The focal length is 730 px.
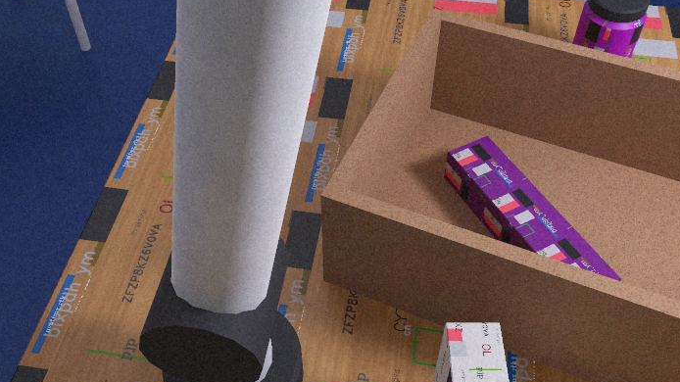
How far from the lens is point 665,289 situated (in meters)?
0.647

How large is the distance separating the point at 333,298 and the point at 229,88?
0.367 m

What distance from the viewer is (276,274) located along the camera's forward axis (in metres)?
0.503

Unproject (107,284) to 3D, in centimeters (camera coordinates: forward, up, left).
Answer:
(65.3, -8.4, 20.9)

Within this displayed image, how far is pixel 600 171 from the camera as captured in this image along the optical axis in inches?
28.97

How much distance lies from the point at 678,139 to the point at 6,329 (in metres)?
1.323

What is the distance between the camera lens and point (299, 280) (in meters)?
0.656

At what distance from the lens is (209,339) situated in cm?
45.5

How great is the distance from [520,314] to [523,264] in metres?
0.063

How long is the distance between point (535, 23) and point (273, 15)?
68.5cm

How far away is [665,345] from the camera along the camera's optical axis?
521 mm

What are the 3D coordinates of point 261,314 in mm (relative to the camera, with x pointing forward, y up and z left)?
(476, -81, 51)

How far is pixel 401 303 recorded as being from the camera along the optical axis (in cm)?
62.8

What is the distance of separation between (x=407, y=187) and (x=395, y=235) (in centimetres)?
16.7

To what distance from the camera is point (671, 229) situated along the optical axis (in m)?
0.689

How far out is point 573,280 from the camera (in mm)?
514

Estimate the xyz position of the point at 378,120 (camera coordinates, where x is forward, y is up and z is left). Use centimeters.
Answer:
(61.7, 5.9, -3.2)
